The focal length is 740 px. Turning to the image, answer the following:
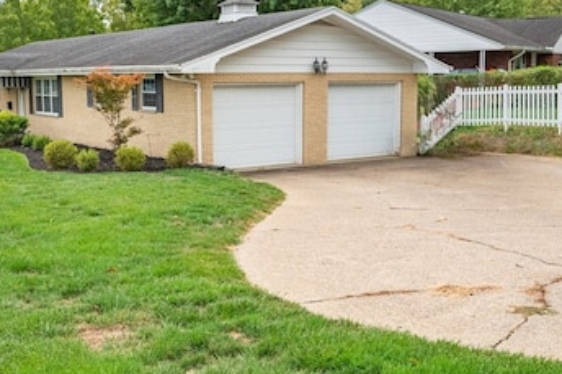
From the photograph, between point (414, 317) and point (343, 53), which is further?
point (343, 53)

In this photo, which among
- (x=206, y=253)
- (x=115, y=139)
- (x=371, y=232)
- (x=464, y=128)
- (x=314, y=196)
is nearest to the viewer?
(x=206, y=253)

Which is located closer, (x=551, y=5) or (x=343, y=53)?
(x=343, y=53)

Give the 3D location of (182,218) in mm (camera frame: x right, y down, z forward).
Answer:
(-1216, 381, 8944)

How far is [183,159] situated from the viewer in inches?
573

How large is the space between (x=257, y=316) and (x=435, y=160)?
13159 mm

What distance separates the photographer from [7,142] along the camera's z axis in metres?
21.7

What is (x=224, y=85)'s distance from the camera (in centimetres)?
1535

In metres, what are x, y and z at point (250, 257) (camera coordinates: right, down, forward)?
(-0.31, 0.70, 7.30)

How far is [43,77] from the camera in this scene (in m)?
22.3

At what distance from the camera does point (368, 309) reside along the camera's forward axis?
17.9 feet

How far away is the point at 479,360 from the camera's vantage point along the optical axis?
13.8 ft

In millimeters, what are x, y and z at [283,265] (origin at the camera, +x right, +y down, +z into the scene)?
(17, 738, 6932)

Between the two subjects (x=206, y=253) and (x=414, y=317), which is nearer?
(x=414, y=317)

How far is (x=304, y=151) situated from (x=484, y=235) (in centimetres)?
866

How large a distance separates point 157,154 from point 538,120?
9718 millimetres

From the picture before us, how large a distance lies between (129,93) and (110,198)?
298 inches

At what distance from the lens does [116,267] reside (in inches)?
252

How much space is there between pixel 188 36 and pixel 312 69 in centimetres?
364

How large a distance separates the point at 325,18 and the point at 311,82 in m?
1.41

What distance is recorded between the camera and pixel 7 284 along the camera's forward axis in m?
5.83

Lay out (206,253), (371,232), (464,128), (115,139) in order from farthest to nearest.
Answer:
(464,128), (115,139), (371,232), (206,253)

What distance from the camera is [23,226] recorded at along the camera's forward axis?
27.2 ft
